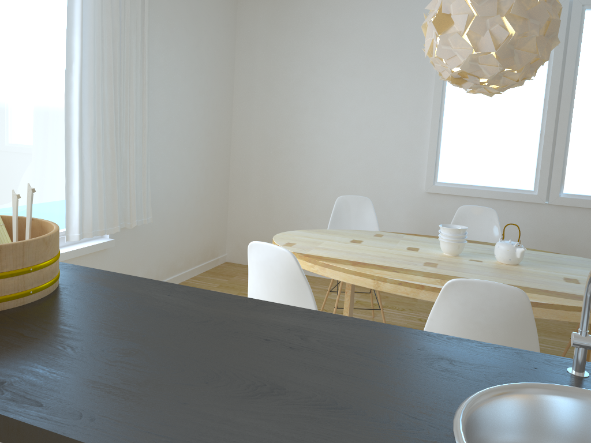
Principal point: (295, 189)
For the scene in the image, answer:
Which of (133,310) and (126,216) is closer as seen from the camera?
(133,310)

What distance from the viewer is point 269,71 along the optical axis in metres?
4.78

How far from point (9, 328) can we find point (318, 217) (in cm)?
385

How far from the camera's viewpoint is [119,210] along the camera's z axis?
3346 millimetres

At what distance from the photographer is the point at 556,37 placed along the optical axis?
2332 mm

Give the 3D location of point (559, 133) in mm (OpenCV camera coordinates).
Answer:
(2032, -429, 3930)

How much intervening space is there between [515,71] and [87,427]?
230 centimetres

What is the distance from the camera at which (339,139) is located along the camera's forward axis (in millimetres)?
4599

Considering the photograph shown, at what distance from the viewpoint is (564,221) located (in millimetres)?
4015

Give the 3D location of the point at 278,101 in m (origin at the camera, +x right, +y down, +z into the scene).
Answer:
(-0.16, -0.82, 4.77)

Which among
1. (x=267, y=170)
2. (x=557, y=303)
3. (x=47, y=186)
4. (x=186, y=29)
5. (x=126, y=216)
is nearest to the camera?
(x=557, y=303)

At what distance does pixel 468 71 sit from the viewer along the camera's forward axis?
2370 millimetres

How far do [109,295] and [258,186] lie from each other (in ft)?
12.3

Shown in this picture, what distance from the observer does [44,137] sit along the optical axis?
118 inches

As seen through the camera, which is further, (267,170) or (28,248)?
(267,170)

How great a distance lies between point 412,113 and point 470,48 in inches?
81.6

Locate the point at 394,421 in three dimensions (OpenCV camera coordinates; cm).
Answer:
(14, 33, 73)

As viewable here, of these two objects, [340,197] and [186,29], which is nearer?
[340,197]

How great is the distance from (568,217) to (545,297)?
2187 millimetres

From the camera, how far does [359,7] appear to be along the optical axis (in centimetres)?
443

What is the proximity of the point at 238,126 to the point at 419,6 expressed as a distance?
195 centimetres

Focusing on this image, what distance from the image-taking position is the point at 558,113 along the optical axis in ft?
13.0

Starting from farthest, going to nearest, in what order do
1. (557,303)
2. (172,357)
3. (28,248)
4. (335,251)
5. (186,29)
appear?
(186,29), (335,251), (557,303), (28,248), (172,357)
